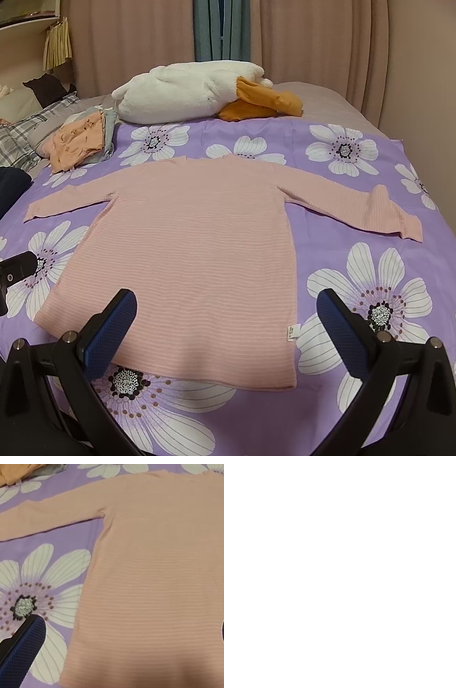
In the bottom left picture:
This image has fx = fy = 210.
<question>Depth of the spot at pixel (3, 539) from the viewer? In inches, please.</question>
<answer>16.3 inches</answer>
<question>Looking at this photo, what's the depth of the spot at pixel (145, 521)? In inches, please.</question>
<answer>15.0 inches</answer>
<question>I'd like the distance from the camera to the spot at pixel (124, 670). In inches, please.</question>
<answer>9.2 inches</answer>
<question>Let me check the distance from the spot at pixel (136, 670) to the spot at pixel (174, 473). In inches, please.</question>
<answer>18.4 inches</answer>
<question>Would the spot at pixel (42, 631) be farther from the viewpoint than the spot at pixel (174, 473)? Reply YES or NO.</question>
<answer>NO</answer>
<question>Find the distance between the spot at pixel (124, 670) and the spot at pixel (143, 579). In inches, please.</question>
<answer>5.2 inches</answer>
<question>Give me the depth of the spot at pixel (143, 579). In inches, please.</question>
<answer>12.0 inches</answer>
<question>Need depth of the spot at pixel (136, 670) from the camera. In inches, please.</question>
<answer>9.2 inches</answer>
